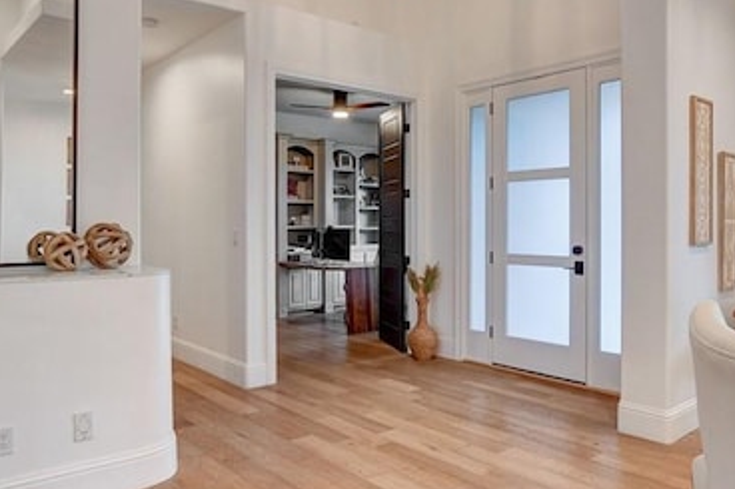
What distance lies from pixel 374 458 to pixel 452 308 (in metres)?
2.49

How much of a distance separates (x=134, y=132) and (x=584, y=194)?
3112 mm

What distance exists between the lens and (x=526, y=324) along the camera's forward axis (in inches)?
198

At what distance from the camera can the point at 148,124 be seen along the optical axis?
5921 mm

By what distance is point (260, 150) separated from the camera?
458 cm

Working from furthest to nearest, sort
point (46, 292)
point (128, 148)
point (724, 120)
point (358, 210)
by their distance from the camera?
point (358, 210), point (724, 120), point (128, 148), point (46, 292)

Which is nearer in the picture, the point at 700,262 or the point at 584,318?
the point at 700,262

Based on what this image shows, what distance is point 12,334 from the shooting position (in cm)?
258

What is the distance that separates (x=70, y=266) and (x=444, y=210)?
11.3 feet

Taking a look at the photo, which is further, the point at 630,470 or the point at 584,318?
the point at 584,318

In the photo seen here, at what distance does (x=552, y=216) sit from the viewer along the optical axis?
4760 mm

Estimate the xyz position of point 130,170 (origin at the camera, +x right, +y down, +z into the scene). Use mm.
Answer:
(-1267, -401, 3273)

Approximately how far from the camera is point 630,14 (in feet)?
11.6

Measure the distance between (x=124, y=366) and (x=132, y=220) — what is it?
0.82 meters

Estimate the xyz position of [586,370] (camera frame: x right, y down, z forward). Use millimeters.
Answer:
(1635, 931, 4575)

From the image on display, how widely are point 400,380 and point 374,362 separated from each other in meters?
0.68

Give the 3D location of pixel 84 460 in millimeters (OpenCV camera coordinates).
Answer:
(-1258, 956, 2792)

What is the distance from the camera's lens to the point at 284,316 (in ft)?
26.5

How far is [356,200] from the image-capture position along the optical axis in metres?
9.06

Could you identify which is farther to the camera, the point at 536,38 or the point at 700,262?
the point at 536,38

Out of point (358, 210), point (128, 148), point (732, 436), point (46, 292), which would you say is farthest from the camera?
point (358, 210)

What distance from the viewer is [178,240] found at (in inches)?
216

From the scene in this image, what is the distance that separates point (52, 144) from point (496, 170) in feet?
11.1
